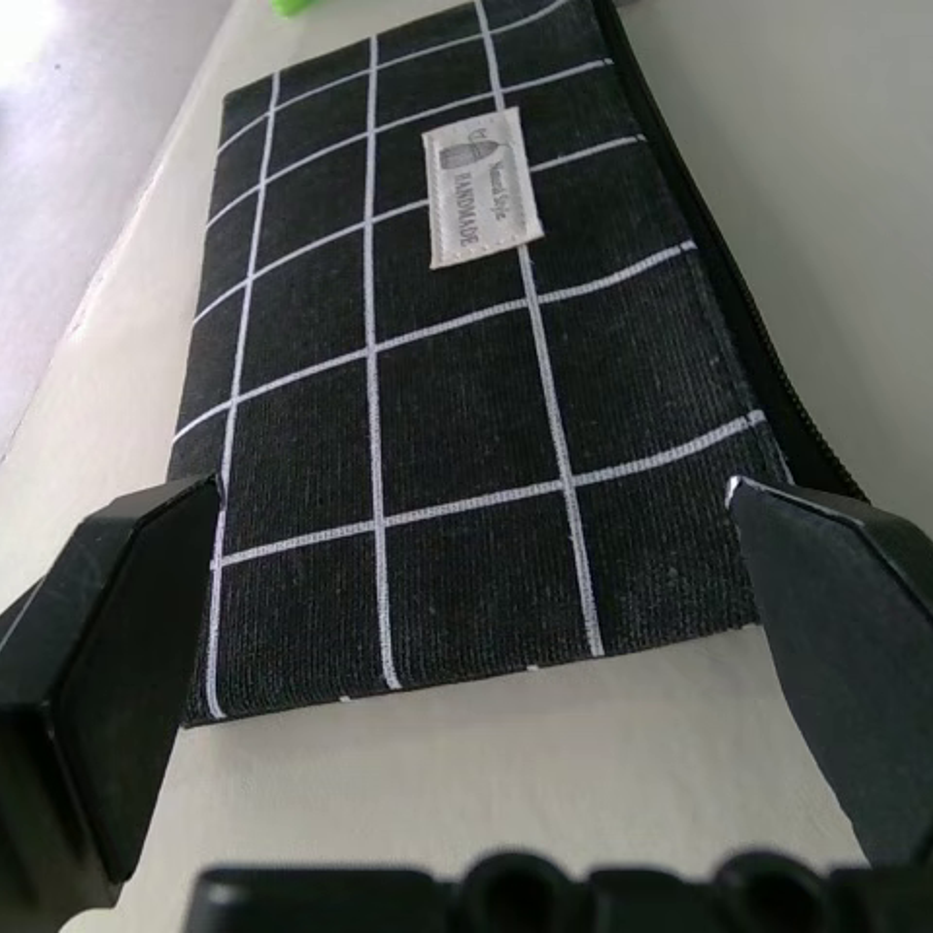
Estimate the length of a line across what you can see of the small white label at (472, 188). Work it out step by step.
True size: about 2.5 cm
Edge pixels: (430, 197), (529, 177)
Size in the image = sqrt((529 - 430)^2 + (197 - 177)^2) = 101 px
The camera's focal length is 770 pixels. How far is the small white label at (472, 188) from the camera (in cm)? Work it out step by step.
Depth = focal length * true size / size in the image = 770 * 2.5 / 101 = 19.1 cm
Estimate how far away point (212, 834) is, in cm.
14.1
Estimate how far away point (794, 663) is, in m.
0.087
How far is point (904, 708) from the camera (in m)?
0.068
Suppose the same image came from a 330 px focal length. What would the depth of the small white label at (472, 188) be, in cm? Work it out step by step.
Depth = focal length * true size / size in the image = 330 * 2.5 / 101 = 8.2 cm
